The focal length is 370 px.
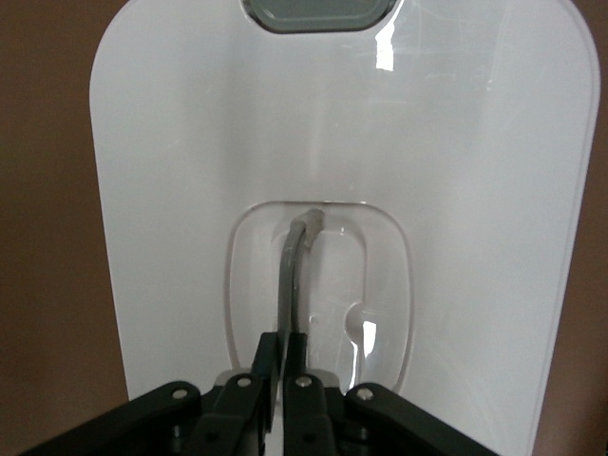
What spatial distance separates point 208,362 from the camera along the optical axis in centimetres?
26.8

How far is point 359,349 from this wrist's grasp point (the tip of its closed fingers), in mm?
89

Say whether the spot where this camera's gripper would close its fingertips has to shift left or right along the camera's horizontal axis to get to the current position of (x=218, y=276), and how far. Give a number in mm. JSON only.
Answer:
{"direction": "left", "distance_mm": 50}

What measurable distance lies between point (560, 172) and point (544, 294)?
0.072m

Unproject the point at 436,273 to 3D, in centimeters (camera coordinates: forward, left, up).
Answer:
(22.7, -8.0, -2.5)

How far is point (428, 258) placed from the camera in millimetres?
226

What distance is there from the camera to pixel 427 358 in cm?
23.8

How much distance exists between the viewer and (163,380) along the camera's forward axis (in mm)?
289

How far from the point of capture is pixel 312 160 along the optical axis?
21.7 cm

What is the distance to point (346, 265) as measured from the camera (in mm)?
232

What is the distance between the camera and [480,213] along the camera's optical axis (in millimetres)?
213

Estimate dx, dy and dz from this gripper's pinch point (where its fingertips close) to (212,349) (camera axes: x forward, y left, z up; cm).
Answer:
(9.9, 5.8, -2.2)

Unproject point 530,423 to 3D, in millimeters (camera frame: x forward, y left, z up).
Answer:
(237, -145, -124)

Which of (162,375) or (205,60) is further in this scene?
(162,375)

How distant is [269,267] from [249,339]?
0.055 meters

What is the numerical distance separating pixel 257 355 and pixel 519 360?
0.180m

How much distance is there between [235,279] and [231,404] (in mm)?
146

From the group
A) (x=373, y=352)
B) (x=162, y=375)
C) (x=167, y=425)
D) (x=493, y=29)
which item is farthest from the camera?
(x=162, y=375)

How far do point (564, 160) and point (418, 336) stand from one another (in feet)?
0.432

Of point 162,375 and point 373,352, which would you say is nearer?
point 373,352

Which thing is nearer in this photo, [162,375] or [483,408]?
[483,408]

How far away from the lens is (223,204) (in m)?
0.238

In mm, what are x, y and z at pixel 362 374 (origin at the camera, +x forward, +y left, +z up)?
(241, -36, -94)

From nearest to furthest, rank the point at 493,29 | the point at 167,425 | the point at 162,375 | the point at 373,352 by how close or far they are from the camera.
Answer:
the point at 167,425
the point at 493,29
the point at 373,352
the point at 162,375

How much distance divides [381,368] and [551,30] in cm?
21.2

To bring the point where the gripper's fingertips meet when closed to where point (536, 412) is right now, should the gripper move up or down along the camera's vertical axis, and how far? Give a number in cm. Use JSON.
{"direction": "down", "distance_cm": 5.4}

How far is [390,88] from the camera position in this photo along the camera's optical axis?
19.7 centimetres
